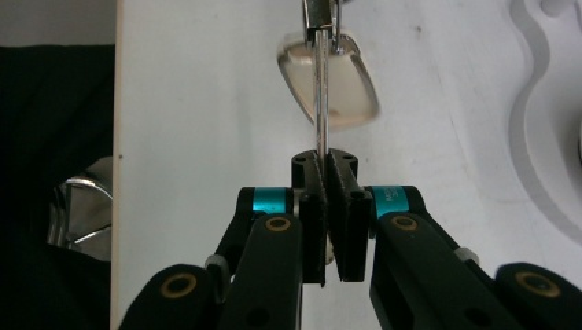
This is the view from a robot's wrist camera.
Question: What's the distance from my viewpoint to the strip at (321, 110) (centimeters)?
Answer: 10.3

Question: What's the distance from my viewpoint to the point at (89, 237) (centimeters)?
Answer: 71.6

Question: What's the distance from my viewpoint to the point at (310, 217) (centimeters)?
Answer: 8.0

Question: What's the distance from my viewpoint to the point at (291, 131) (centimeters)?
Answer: 23.1

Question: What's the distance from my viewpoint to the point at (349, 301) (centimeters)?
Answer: 19.9

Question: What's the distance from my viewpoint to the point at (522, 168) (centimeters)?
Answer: 23.5

